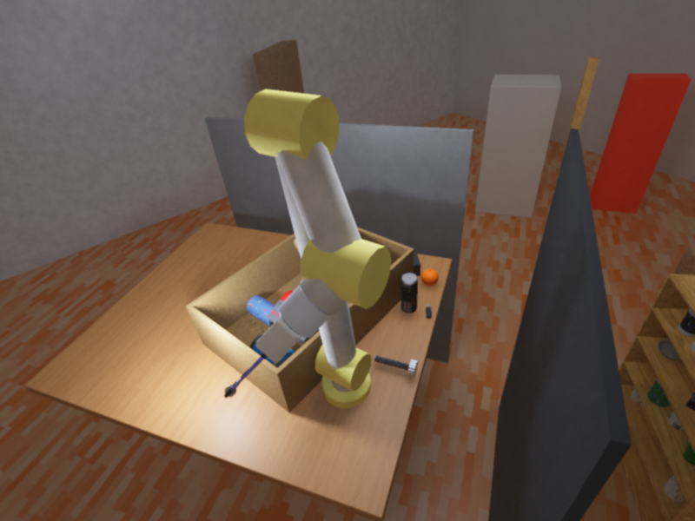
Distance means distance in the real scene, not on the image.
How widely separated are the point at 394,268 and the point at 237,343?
1.687ft

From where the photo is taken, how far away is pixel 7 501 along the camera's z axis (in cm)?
183.3

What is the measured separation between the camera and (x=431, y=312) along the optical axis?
1306 mm

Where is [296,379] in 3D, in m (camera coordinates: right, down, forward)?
(-0.131, 0.306, 1.051)

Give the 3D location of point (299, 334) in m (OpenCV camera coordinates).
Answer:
(-0.077, 0.119, 0.654)

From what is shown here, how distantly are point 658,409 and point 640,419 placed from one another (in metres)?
0.171

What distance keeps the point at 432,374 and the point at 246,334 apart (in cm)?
121.4

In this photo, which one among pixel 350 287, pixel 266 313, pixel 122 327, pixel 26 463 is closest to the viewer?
pixel 350 287

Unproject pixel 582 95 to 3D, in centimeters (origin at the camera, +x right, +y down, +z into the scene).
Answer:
(125.1, -88.1, 217.0)

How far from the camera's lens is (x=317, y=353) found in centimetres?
108.7

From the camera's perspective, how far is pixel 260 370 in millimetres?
1050

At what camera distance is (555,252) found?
1.044 meters

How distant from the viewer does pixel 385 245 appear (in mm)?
1383

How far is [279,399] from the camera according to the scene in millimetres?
1077

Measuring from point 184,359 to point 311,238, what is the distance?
0.836 meters

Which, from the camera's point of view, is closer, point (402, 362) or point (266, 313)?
point (402, 362)

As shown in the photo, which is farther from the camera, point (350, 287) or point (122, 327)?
point (122, 327)

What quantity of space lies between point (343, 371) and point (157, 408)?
1.792 feet

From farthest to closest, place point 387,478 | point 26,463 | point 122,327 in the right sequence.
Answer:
point 26,463 → point 122,327 → point 387,478

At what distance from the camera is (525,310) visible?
1524mm

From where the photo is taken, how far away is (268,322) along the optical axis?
129.2 cm

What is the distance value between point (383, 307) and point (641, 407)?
1.326 metres

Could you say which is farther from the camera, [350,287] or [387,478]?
[387,478]
